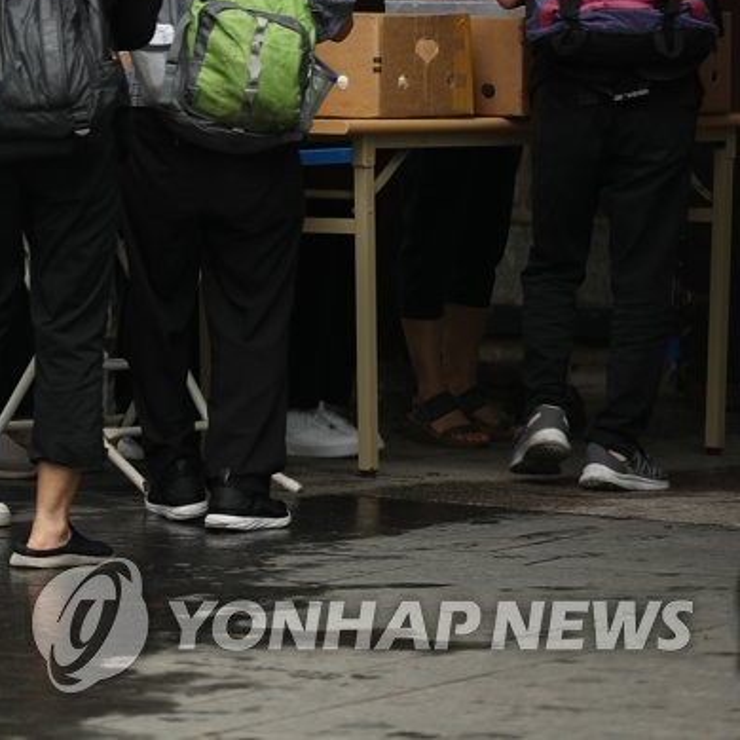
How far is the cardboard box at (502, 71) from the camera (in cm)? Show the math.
Opposite edges: (498, 11), (506, 118)
Actual size ≈ 29.6 cm
Apparent size = √((506 − 498)² + (118 − 11)²) = 107 px
Focal length ≈ 6830 px
Distance = focal length × actual size / apparent size = 6830 × 29.6 / 107 = 1889.4 cm
